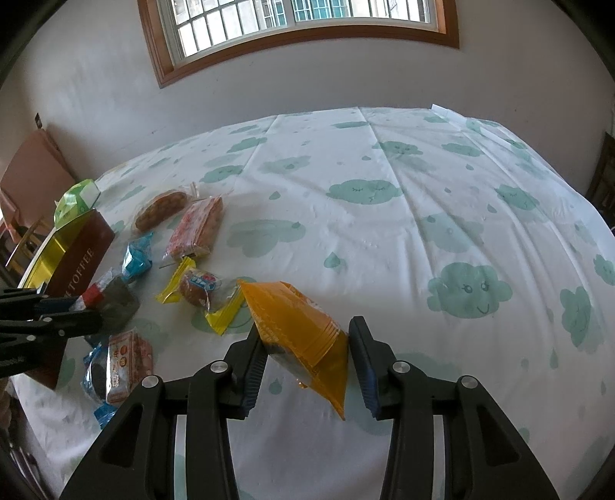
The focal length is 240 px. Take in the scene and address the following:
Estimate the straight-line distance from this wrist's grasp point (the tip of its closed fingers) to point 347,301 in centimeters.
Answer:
2.7

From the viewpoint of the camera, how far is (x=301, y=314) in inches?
3.72

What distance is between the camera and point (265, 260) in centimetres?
17.1

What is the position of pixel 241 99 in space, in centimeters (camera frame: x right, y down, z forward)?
(-33.9, -82.3, 96.8)

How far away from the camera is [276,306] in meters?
0.094

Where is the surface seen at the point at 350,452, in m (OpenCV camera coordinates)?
(0.020, 0.091, 0.083)

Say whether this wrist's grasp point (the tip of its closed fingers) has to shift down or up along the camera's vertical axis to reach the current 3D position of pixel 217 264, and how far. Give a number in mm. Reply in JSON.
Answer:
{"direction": "up", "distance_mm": 33}

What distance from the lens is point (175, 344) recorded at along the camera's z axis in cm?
13.4

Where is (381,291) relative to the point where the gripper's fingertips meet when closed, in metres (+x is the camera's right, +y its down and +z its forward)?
(0.044, -0.017, 0.010)

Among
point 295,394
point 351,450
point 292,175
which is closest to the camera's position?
point 351,450

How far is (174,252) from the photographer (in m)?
0.175

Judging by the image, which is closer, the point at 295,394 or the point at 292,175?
the point at 295,394

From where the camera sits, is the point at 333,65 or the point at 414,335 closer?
the point at 414,335

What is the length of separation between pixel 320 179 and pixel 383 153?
0.095 metres

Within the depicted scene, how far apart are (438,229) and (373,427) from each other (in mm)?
147

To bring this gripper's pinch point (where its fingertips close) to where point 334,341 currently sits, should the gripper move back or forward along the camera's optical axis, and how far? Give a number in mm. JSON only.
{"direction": "back", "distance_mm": 36}

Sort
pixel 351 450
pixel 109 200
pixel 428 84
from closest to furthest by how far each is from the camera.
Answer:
pixel 351 450
pixel 109 200
pixel 428 84

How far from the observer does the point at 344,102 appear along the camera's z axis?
93.9cm

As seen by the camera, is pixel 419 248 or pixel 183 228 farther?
pixel 183 228

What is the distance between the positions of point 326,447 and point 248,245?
151 millimetres

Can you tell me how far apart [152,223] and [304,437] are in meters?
0.264

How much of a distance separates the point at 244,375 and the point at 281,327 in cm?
2.4

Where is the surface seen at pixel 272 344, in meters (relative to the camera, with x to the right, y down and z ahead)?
(-0.014, 0.035, 0.092)

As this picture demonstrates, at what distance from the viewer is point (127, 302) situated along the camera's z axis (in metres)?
0.148

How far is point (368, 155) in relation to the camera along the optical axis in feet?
0.841

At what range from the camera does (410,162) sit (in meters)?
0.236

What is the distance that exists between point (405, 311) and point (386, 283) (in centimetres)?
2.3
